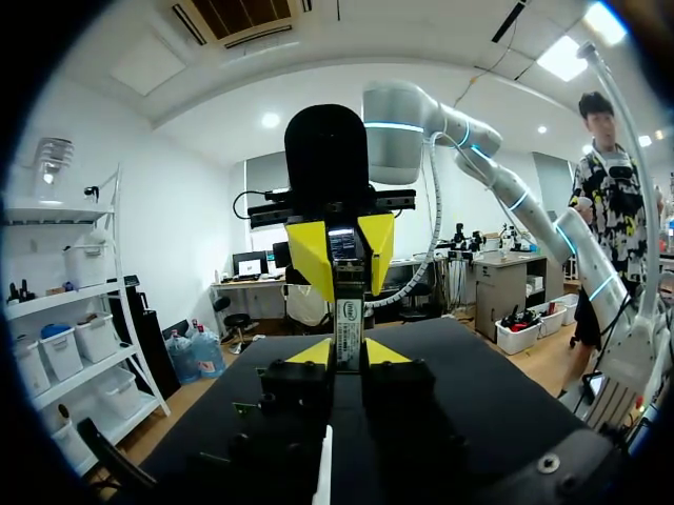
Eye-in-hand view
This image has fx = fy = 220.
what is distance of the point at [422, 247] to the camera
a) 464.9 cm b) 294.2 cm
b)
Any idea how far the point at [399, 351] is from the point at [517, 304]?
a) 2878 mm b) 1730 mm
b)
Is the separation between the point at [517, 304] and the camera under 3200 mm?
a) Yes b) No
a)
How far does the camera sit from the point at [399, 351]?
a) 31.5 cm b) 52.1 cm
b)
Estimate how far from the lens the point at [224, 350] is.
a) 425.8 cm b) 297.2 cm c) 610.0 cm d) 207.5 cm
d)
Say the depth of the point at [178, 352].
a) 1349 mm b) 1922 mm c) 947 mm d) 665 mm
a)
